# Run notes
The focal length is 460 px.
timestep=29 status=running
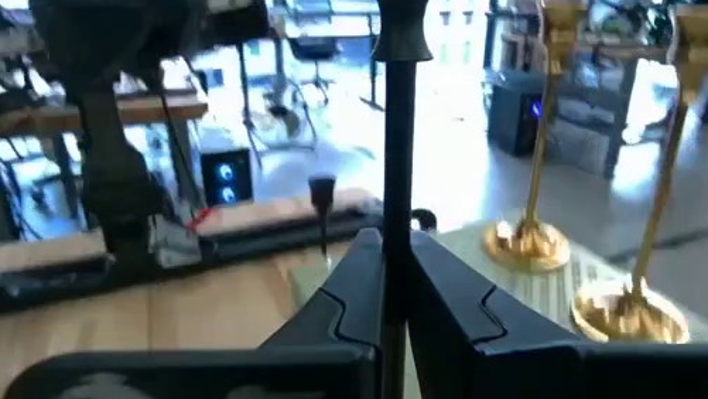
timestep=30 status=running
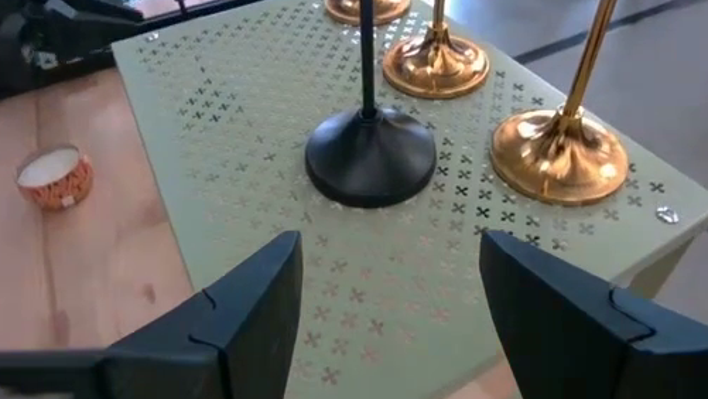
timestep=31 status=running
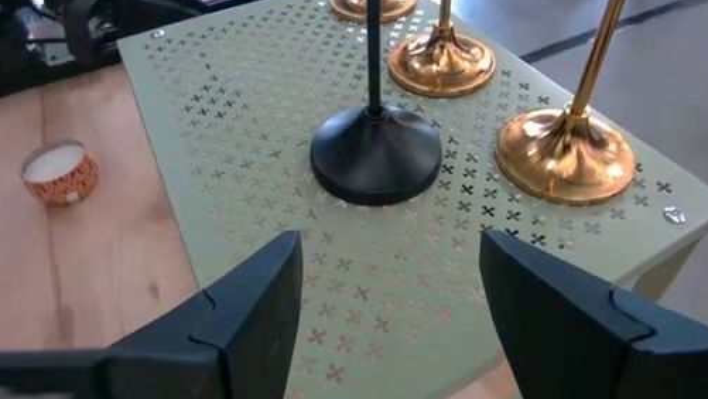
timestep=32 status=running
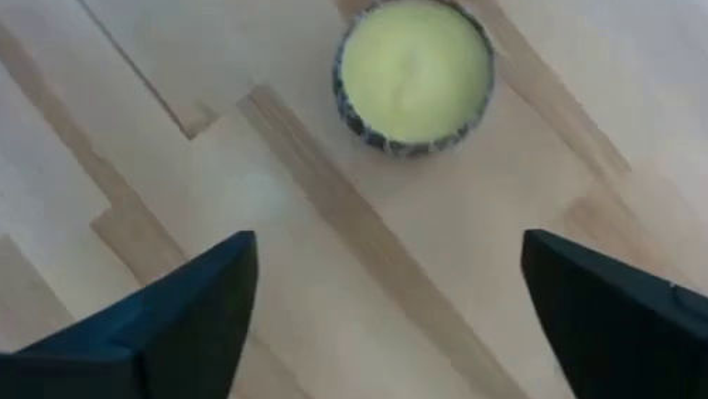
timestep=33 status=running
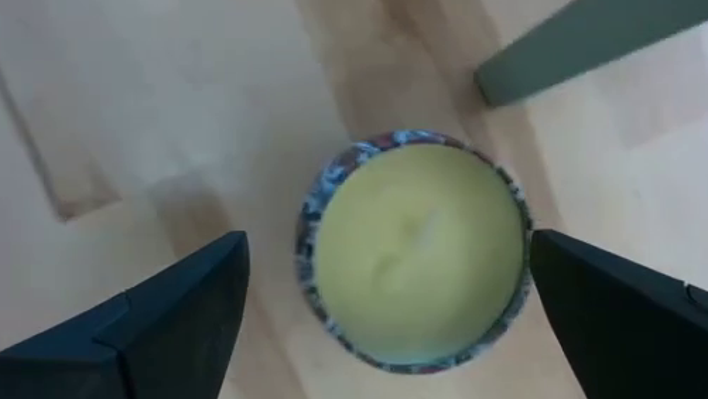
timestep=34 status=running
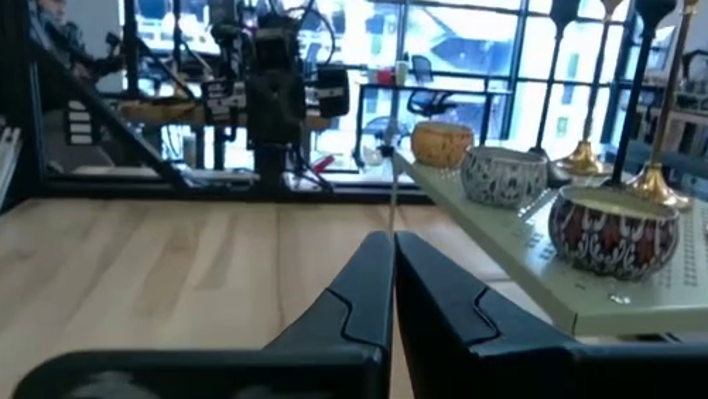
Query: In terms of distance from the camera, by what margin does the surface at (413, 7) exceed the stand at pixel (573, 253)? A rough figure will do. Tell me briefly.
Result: The surface at (413, 7) is 3.6m farther back.
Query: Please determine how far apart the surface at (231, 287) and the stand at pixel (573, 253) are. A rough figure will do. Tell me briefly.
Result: It's about 0.4m.
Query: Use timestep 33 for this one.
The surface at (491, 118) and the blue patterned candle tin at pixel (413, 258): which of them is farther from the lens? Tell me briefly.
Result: The surface at (491, 118) is the more distant one.
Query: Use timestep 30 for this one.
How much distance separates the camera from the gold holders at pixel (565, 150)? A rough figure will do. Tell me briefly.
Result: It's roughly 0.2m from the lens.
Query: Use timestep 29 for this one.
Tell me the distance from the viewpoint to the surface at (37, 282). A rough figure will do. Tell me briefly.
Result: Depth: 0.6m.
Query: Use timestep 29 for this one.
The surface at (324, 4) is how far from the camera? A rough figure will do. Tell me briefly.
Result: Approximately 4.5m.
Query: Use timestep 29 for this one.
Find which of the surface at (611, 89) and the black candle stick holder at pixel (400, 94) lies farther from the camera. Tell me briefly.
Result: The surface at (611, 89) lies farther out.
